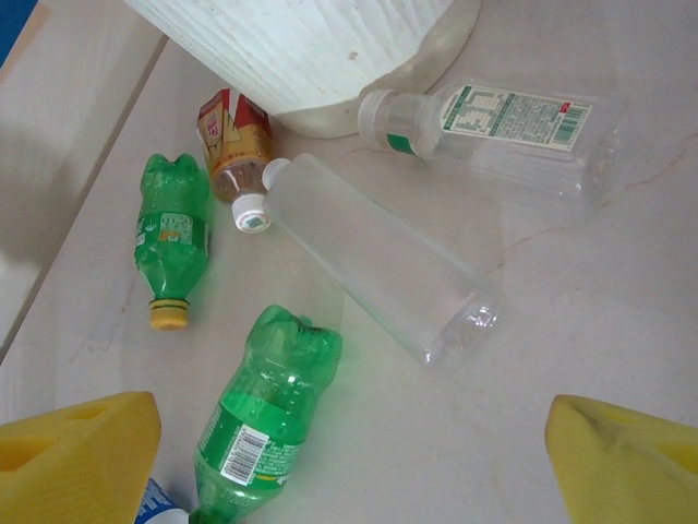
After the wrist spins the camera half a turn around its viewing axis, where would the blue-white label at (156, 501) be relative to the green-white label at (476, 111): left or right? right
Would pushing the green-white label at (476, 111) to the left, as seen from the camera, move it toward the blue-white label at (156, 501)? yes
